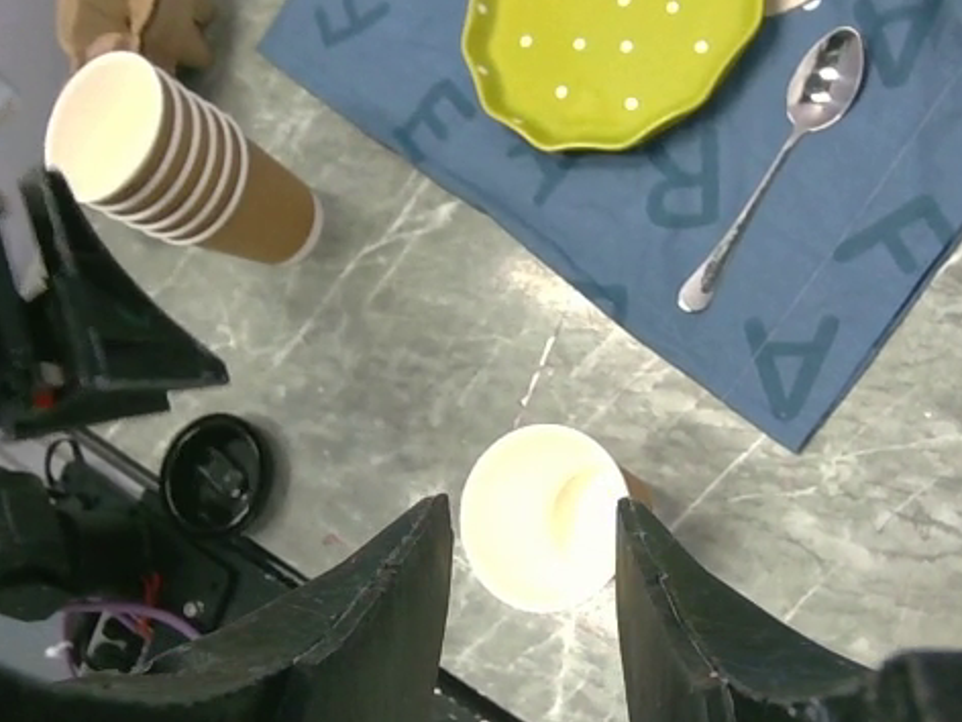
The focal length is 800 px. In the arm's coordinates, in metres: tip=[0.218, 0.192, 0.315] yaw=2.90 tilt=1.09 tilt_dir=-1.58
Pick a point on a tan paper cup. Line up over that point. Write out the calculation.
Tan paper cup: pixel (545, 490)
Where the gripper would land: (786, 541)
Gap right in the picture: about -0.108 m
Gap up in the picture: about 0.025 m
Picture right, in the arm's axes = (cos(yaw), sin(yaw)) = (cos(2.90), sin(2.90)) = (-0.971, 0.239)
Picture up, in the arm's axes = (-sin(yaw), cos(yaw)) = (-0.239, -0.971)
Move = gap right * picture right + gap up * picture up = -0.108 * (-0.971, 0.239) + 0.025 * (-0.239, -0.971) = (0.099, -0.050) m
New position = tip + move = (0.218, 0.192) + (0.099, -0.050) = (0.317, 0.142) m
Length of the move = sqrt(0.099^2 + (-0.050)^2) = 0.111 m
Lined up before the move (within 0.02 m)? 0.111 >= 0.02, so no
